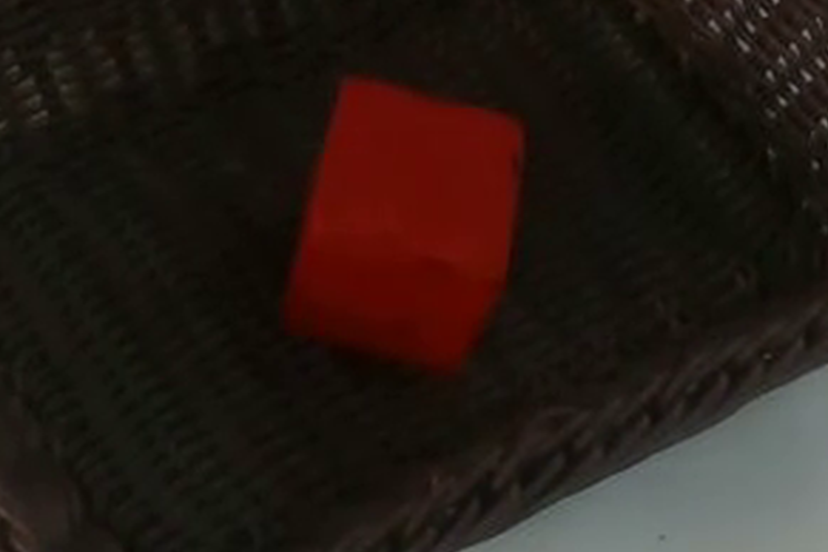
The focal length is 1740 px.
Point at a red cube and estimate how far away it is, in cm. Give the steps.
Pixel: (399, 274)
Edge pixels: (379, 354), (442, 102)
Apparent size = √((442 - 379)² + (354 - 102)²) = 260 px
Actual size ≈ 6.7 cm
Distance = focal length × actual size / apparent size = 1740 × 6.7 / 260 = 44.8 cm
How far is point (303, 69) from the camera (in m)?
0.510
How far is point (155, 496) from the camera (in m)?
0.432
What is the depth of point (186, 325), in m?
0.460
